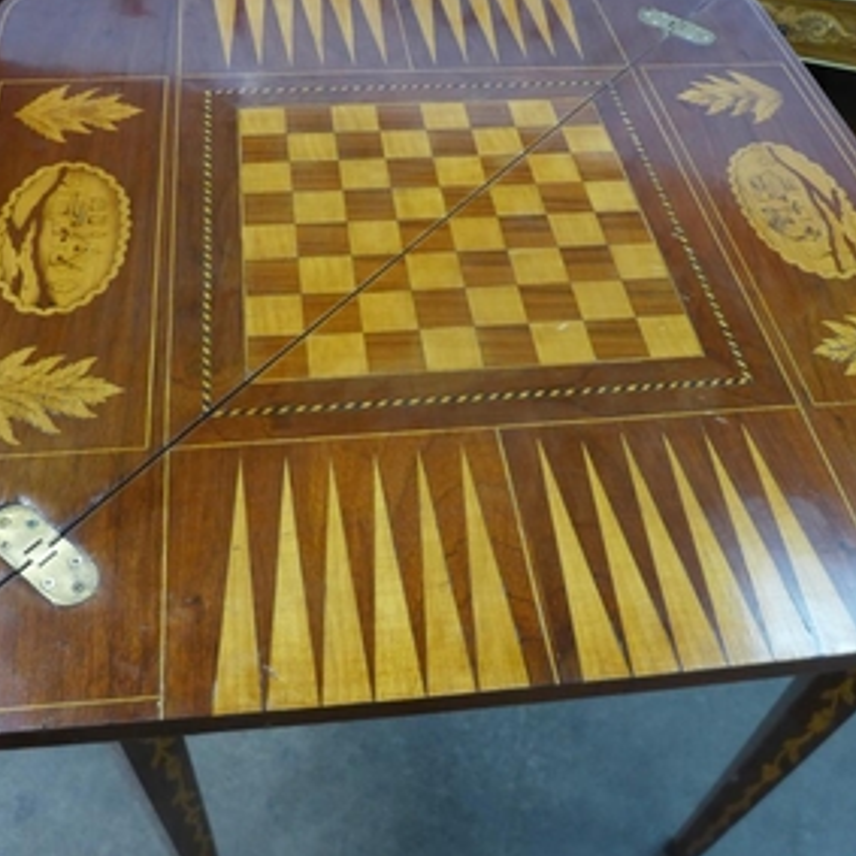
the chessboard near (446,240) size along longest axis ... 30.7 cm.
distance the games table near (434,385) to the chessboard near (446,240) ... 14.8 cm.
